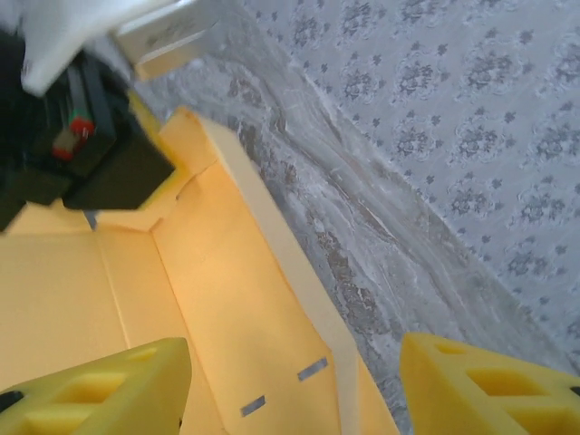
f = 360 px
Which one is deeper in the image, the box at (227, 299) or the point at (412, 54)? the point at (412, 54)
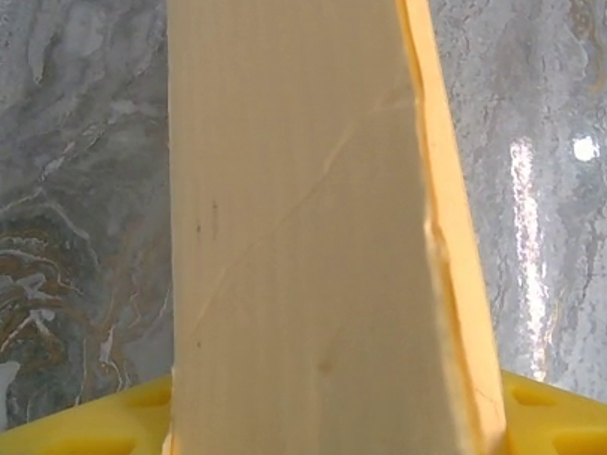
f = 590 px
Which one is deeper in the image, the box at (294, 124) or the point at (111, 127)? the point at (111, 127)
